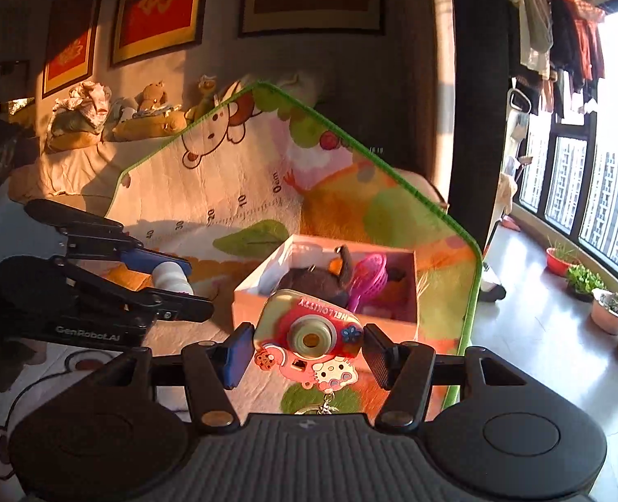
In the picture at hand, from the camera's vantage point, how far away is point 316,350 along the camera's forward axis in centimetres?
12.6

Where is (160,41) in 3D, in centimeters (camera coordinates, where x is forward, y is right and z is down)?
(126.8, -83.6, -118.9)

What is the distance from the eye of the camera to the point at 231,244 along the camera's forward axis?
618mm

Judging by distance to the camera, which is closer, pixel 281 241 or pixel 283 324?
pixel 283 324

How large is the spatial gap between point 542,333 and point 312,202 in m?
1.413

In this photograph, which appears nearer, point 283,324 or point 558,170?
point 283,324

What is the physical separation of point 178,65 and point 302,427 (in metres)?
1.799

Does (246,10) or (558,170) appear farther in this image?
(558,170)

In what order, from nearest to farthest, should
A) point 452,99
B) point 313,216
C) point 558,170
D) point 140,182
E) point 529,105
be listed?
1. point 313,216
2. point 452,99
3. point 140,182
4. point 529,105
5. point 558,170

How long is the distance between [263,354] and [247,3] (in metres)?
1.679

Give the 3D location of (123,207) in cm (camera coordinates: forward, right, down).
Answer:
(83.5, -59.0, -14.0)

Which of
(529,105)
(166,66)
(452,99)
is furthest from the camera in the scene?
(166,66)

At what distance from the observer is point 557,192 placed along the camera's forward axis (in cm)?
232.3

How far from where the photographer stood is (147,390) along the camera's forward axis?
6.2 centimetres

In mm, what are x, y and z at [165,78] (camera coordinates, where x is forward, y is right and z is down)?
(1364, -796, -965)

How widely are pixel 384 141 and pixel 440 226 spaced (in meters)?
0.748

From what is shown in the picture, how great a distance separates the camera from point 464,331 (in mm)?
367

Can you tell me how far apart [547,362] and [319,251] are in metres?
1.270

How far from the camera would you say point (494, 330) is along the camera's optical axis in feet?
4.038

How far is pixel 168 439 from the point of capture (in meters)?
0.045

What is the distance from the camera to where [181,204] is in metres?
0.776

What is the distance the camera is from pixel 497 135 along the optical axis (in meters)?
0.937

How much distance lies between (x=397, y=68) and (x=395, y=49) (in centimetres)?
10.5
